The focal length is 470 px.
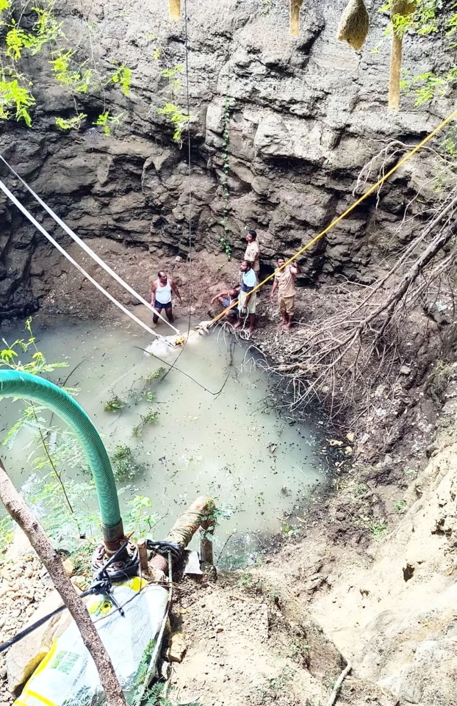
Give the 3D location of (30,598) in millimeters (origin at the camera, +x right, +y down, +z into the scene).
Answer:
(-1251, 1552, 2943)

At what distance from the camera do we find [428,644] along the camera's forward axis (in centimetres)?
240

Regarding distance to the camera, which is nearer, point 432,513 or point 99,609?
point 99,609

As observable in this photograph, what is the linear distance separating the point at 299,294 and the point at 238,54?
3.57 metres

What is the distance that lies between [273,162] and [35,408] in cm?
513

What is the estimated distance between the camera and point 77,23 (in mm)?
7406

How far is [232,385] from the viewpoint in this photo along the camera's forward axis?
6375 millimetres

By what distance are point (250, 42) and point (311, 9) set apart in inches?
35.6

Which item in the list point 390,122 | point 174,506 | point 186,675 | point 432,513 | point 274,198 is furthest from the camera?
point 274,198

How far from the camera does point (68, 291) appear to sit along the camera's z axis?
8.05m

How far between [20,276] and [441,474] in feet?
23.1

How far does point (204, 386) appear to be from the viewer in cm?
634

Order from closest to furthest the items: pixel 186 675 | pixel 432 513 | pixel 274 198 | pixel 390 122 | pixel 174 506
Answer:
1. pixel 186 675
2. pixel 432 513
3. pixel 174 506
4. pixel 390 122
5. pixel 274 198

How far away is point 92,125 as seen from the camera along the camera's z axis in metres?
7.96

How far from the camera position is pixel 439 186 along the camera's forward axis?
539 cm

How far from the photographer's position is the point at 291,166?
6.86 meters

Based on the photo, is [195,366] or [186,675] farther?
[195,366]

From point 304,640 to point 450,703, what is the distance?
976 millimetres

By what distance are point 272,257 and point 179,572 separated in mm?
5605

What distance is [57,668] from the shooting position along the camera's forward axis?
7.34 ft

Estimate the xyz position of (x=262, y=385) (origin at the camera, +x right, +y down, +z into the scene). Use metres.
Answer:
(0.46, 0.44, 6.38)

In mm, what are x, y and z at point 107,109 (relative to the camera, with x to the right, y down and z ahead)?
(-2028, -4074, 7793)

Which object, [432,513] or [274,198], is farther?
[274,198]
